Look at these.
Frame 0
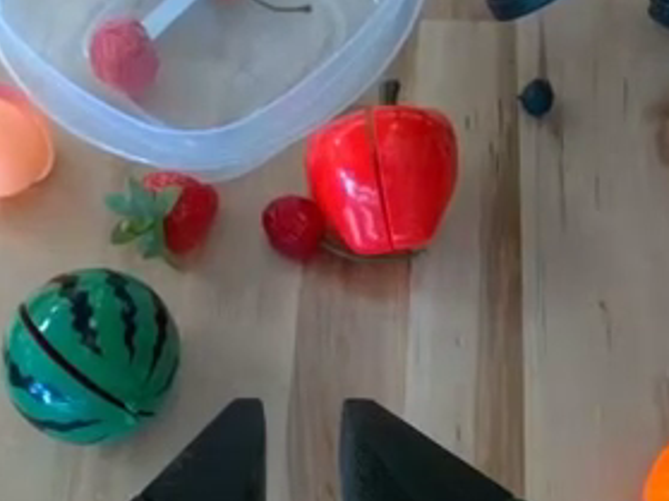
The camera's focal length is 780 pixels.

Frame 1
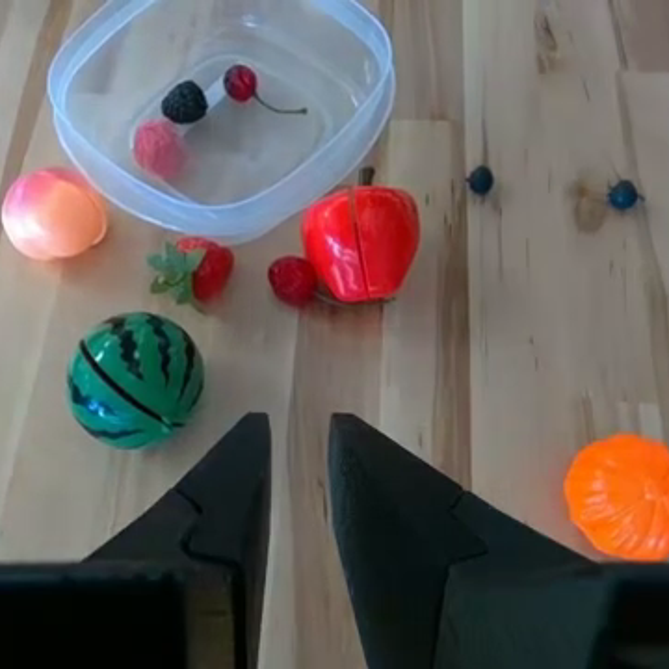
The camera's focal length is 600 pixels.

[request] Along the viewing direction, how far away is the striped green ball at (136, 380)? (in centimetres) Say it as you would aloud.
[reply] twenty-five centimetres
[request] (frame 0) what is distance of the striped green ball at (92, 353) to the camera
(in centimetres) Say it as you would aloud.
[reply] twenty-five centimetres
